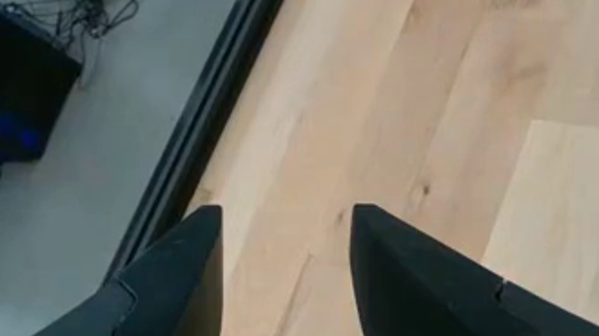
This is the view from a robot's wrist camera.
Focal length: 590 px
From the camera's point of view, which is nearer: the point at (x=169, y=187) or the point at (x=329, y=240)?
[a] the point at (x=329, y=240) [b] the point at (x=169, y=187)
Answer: [a]
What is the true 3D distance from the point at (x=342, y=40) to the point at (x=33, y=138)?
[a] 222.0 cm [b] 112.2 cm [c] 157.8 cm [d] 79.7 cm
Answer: [a]
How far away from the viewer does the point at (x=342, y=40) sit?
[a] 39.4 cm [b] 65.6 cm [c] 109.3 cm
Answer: [a]
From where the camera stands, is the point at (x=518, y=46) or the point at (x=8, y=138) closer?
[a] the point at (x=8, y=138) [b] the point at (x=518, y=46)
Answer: [b]
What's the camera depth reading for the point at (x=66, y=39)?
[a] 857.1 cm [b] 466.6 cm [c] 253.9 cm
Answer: [c]
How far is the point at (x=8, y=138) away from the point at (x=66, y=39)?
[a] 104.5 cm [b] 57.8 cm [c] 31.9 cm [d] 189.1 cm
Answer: [b]
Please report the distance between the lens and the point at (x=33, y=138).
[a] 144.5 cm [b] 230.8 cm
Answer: [b]
